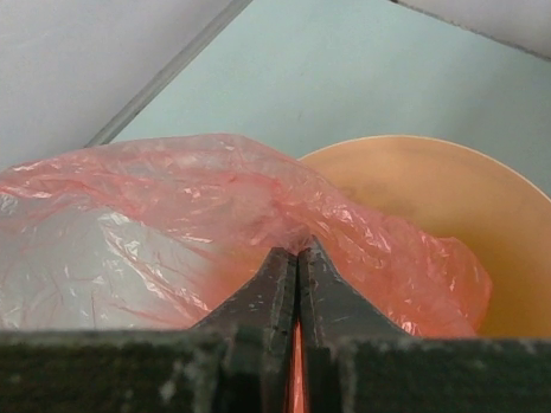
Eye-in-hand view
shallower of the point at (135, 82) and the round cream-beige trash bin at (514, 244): The round cream-beige trash bin at (514, 244)
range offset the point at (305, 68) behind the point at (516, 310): 36.8 cm
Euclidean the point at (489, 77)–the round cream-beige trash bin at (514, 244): 36.8 cm
